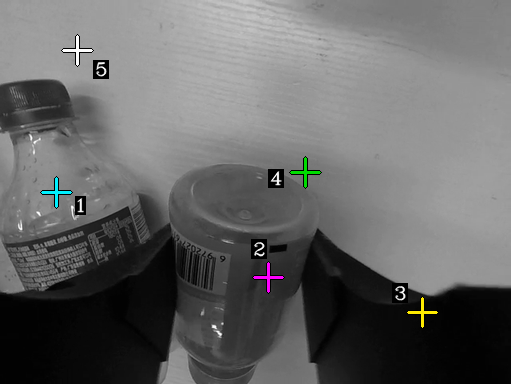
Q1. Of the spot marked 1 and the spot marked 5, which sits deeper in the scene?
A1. My answer is the spot marked 5.

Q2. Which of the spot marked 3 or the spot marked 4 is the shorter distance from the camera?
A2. The spot marked 3 is closer to the camera.

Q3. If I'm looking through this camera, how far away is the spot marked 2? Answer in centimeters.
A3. Around 11.6 centimetres.

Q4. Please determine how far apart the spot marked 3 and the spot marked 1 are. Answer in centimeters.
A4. Just about 14.1 centimetres.

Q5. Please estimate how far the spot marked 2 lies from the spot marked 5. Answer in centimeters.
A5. The distance is about 15.0 centimetres.

